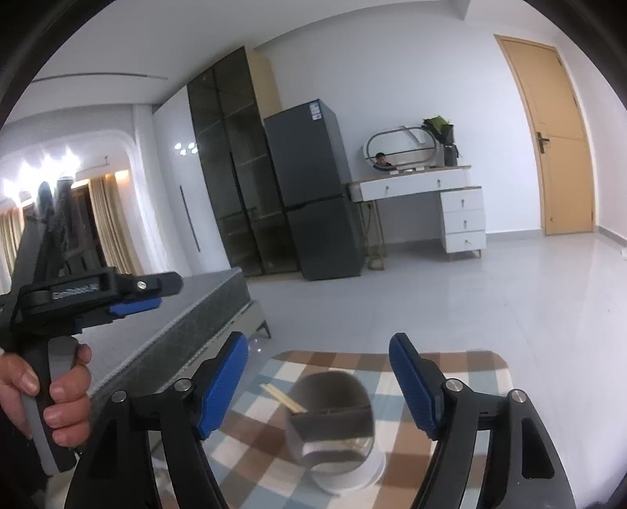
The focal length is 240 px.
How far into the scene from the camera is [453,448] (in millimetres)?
47

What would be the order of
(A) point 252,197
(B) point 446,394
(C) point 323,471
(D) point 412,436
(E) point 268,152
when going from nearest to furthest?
(B) point 446,394 → (C) point 323,471 → (D) point 412,436 → (E) point 268,152 → (A) point 252,197

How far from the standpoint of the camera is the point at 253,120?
171.6 cm

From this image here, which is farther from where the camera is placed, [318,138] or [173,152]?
[173,152]

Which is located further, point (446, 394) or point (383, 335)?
point (383, 335)

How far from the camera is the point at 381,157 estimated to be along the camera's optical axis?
1.902 meters

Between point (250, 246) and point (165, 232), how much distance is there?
1.150 metres

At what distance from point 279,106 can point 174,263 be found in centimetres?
208.1

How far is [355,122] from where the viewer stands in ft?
6.199

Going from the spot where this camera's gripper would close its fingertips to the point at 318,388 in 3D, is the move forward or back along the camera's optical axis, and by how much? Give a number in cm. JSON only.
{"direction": "forward", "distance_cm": 15.9}

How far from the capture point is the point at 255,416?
437 mm

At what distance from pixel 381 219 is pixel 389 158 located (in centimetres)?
58.8

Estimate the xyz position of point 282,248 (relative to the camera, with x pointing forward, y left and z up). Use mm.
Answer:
(2133, 331, 209)

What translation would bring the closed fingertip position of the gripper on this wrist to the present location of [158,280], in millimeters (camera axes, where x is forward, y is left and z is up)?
(20, 120, 30)

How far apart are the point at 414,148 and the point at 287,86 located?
1.416 metres

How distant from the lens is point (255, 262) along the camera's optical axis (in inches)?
90.22

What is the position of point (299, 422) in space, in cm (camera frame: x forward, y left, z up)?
(26.6, 2.6, -19.3)

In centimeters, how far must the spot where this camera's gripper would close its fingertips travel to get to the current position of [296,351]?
54.2

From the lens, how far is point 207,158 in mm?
1993

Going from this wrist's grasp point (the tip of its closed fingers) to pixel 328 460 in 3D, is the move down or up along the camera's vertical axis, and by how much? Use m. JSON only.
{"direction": "down", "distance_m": 0.199}

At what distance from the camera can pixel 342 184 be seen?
1.701 metres

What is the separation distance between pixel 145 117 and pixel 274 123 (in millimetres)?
1920

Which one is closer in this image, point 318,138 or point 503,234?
point 318,138

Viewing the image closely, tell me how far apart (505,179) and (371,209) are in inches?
54.05

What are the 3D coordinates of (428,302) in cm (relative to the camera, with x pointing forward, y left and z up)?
(131.5, -63.6, -18.2)

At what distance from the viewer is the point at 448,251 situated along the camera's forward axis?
5.483 feet

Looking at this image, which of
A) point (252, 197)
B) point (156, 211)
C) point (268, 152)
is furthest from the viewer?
point (156, 211)
